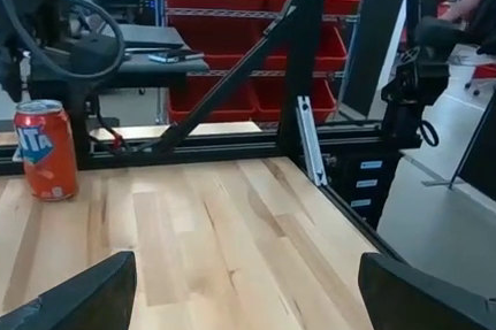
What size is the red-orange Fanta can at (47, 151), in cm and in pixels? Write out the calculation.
Actual size ≈ 12.9 cm
Opposite edges: (37, 100), (58, 199)
Size in pixels = √((58 - 37)² + (199 - 100)²) = 101 px
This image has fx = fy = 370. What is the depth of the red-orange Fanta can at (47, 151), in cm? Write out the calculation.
Distance = focal length · actual size / size in pixels = 370 · 12.9 / 101 = 47.3 cm
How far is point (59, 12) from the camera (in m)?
0.375
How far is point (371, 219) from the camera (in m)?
0.770
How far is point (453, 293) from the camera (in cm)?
7.8
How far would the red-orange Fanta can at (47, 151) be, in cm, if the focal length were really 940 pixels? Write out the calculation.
Distance = focal length · actual size / size in pixels = 940 · 12.9 / 101 = 120.1 cm
